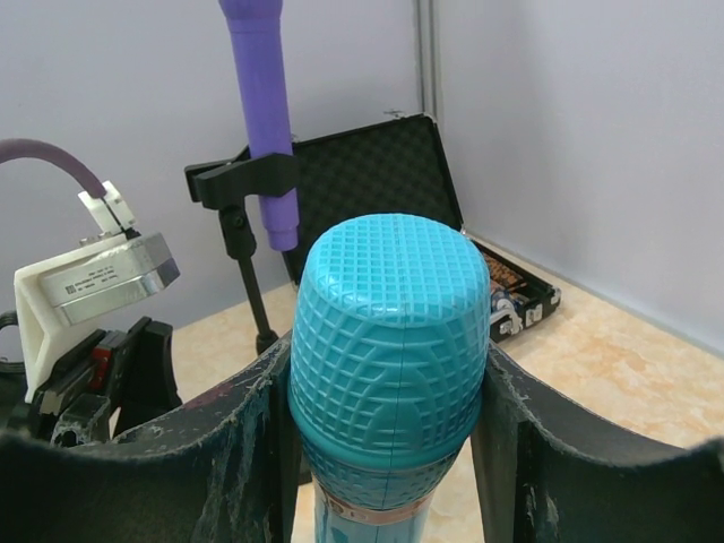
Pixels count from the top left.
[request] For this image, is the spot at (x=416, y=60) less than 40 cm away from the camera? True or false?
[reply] False
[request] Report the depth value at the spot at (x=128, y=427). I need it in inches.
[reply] Approx. 11.1 in
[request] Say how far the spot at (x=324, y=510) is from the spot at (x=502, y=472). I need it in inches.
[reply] Approx. 2.3 in
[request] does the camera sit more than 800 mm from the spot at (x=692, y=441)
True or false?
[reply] False
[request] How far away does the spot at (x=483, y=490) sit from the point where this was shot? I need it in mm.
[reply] Approx. 107 mm
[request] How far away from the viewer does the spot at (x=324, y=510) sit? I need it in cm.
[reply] Approx. 12.8 cm
